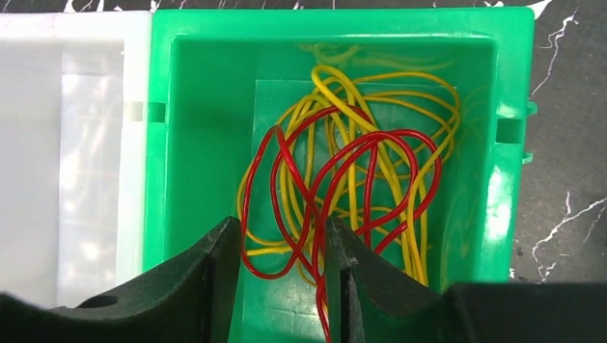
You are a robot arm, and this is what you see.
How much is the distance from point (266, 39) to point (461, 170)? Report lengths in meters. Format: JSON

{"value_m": 0.084}

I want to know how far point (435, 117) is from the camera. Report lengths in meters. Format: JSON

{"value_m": 0.185}

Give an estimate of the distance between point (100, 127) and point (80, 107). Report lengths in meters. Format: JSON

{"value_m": 0.017}

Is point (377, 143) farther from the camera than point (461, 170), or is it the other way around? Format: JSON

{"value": "point (377, 143)"}

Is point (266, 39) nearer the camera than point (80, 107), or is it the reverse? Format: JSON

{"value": "point (266, 39)"}

